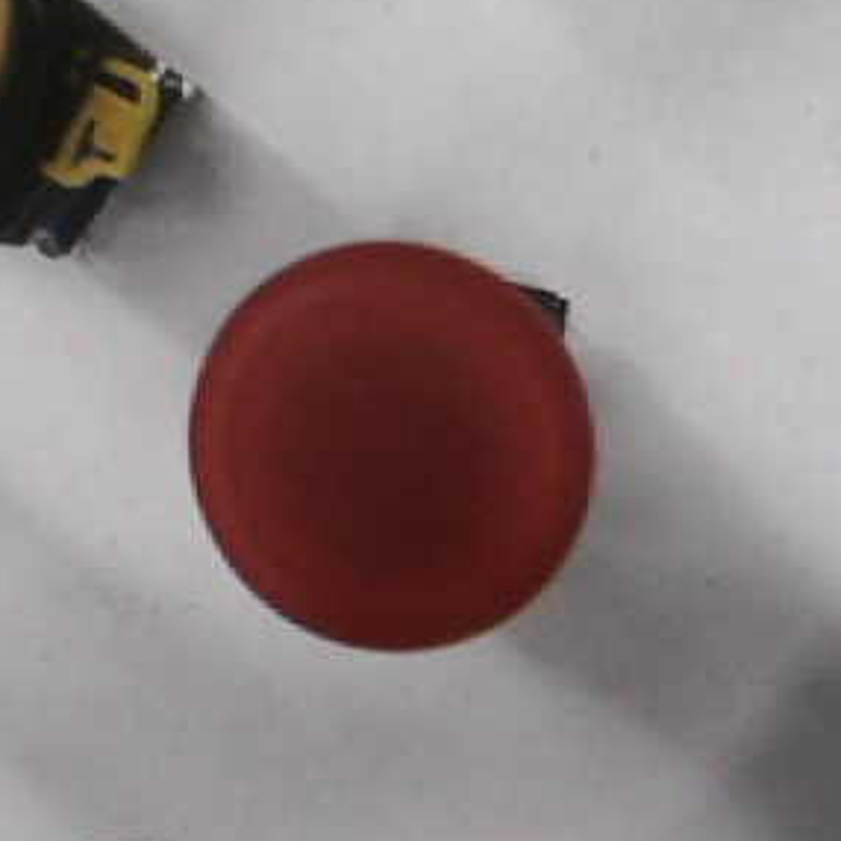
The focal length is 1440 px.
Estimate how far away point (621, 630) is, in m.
0.215
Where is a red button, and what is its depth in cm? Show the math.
Pixel: (395, 421)
Opposite edges: (392, 245), (392, 648)
Span in the image = 648 - 245 = 403 px
Physical span ≈ 3.8 cm
Depth = focal length · physical span / span in the image = 1440 · 3.8 / 403 = 13.6 cm
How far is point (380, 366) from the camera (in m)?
0.133
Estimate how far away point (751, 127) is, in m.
0.202
